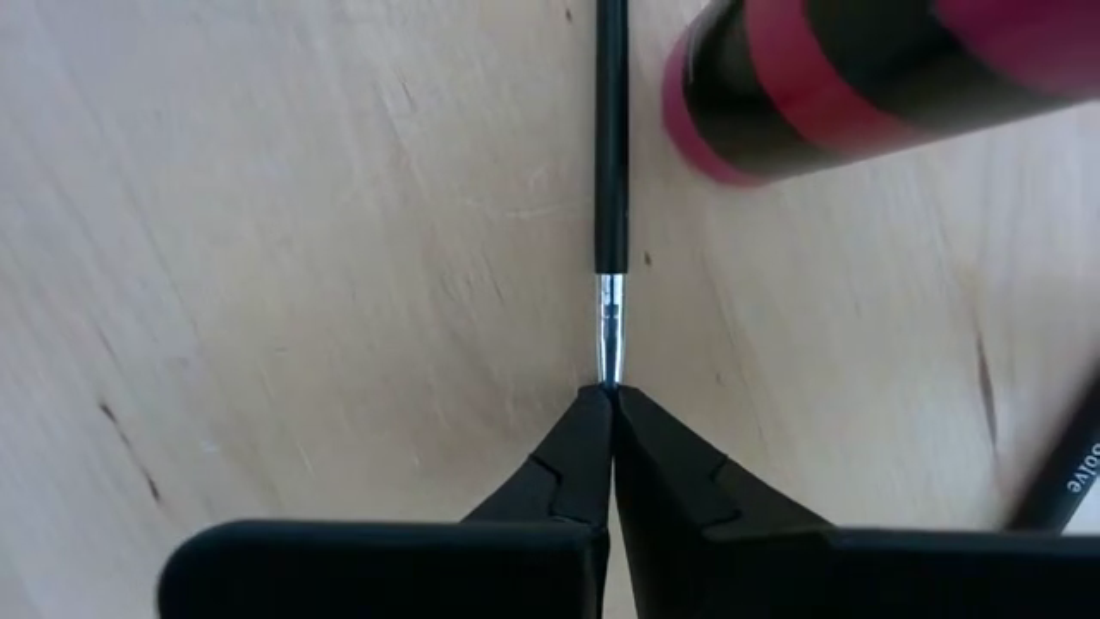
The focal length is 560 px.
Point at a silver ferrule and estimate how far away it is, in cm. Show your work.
Position in the image: (612, 282)
Edges: (611, 275), (611, 389)
Size in pixels = 389 - 275 = 114 px
Real size: about 2.0 cm
Depth = focal length * real size / size in pixels = 560 * 2.0 / 114 = 9.8 cm
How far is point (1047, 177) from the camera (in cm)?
10.3
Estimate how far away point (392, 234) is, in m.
0.087
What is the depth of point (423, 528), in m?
0.035
